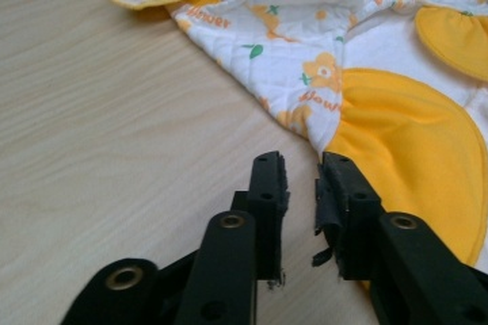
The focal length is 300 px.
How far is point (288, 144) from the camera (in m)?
0.155
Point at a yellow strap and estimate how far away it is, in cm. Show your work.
Position in the image: (408, 138)
Edge pixels: (343, 103), (487, 202)
Size in the image = √((487 - 343)² + (202 - 103)²) = 175 px
Actual size ≈ 8.3 cm
Distance = focal length × actual size / size in the image = 300 × 8.3 / 175 = 14.2 cm
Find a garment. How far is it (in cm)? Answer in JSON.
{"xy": [415, 84], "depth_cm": 17.2}
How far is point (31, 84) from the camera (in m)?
0.165
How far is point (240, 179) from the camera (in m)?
0.143
